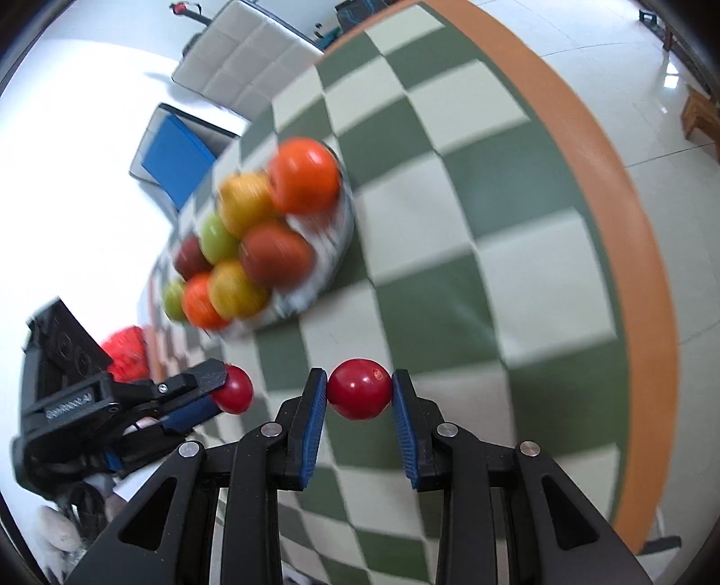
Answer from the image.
> How far is the surface at (488, 121) located from the surface at (503, 463)? Report lengths in inches.
8.3
> How far is the surface at (338, 398) located from the surface at (369, 334)? Report lengths in inches.
3.9
> How far is the surface at (557, 119) located from the surface at (415, 374)? Report lengths in inches.
8.6
> how far away is the surface at (149, 402) from the camera in this shot
Report lengths in inches.
4.1
> Range to the surface at (338, 398)? Report lengths in inches.
4.7
> Which lies at a shorter distance from the camera: the surface at (503, 463) or the surface at (557, 119)?
surface at (503, 463)
> What's the z-distance of the surface at (415, 374) from the camera? Report lengths in inches.
7.6
> Give me the range from the camera to the surface at (488, 121). Report lengths in inches.
6.1
